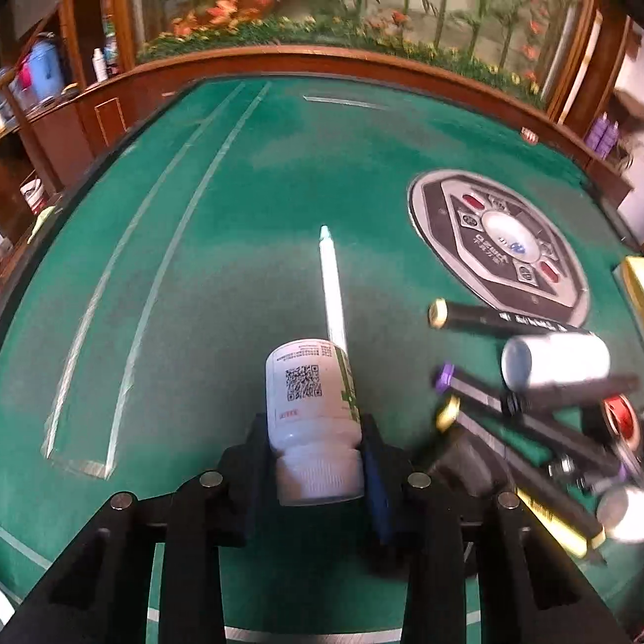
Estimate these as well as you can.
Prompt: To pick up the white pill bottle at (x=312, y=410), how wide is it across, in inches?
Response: Around 1.3 inches across.

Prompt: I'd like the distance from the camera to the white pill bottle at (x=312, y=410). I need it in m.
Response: It's about 0.102 meters away.

